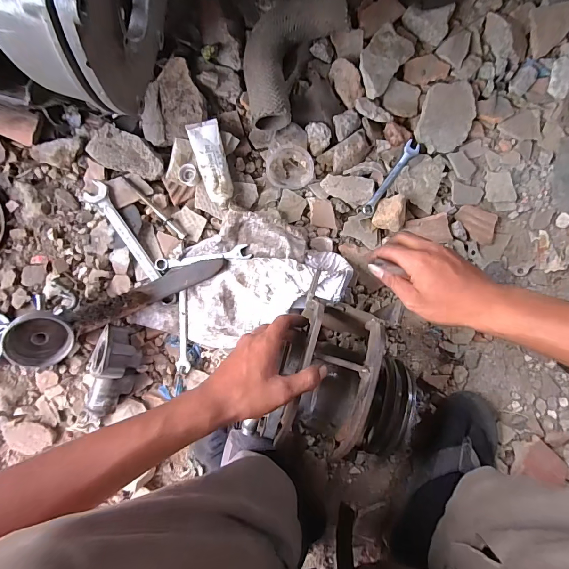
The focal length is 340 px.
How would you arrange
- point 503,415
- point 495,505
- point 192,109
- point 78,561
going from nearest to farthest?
1. point 78,561
2. point 495,505
3. point 192,109
4. point 503,415

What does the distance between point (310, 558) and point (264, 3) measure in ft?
2.741

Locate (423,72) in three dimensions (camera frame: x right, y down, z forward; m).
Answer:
(0.224, -0.341, 0.534)

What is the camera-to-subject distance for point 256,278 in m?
0.486

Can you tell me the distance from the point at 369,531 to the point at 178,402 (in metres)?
0.405

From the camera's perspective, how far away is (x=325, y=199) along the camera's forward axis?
20.79 inches

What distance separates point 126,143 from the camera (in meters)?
0.499

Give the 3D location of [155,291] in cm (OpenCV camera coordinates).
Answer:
(-18.5, 1.0, 49.9)

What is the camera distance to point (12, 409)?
1.726 feet

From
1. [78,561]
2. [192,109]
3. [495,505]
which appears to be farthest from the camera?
[192,109]

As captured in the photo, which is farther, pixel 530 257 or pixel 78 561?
pixel 530 257

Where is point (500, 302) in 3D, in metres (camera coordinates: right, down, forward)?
(0.198, 0.016, 0.307)

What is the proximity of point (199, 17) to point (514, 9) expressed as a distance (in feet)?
1.616

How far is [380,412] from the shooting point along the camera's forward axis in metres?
0.424

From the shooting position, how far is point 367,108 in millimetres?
517

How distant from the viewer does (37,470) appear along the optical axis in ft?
0.858

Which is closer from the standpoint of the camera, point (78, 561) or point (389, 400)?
point (78, 561)

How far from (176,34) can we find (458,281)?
514 millimetres

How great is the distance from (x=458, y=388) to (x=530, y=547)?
27.4 cm

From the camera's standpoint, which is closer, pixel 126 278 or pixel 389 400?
pixel 389 400

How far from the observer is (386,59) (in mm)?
510

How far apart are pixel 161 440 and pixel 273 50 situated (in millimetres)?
500

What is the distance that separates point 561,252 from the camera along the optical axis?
542 mm
